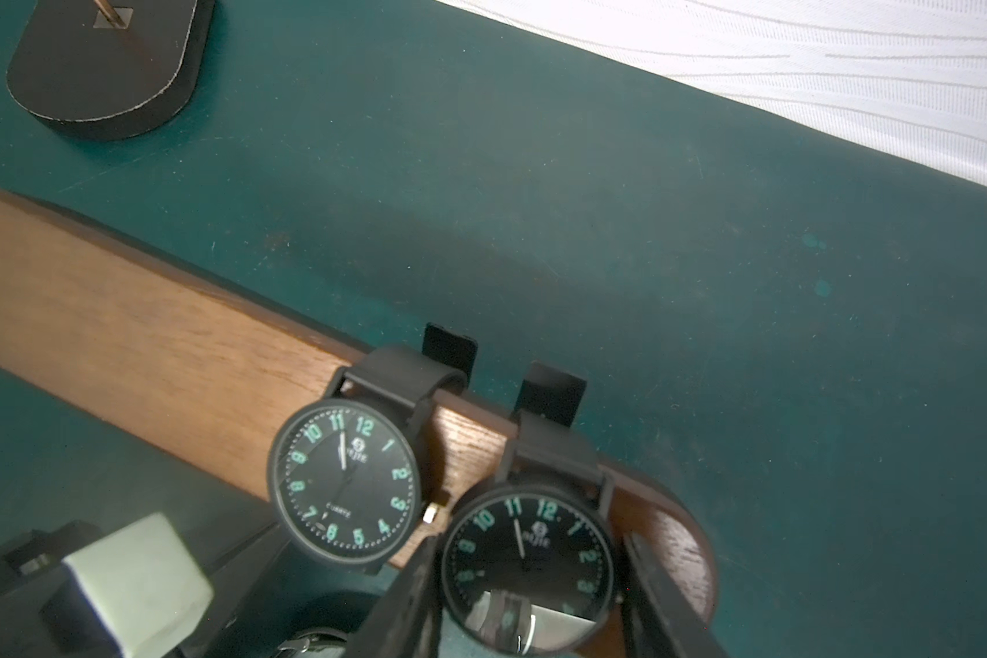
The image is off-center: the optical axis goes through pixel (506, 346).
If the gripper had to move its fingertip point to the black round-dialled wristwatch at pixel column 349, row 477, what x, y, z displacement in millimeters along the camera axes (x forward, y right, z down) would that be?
[0, -44, -18]

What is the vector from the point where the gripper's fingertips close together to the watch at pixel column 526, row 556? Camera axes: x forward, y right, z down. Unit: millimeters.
[-8, 0, -5]

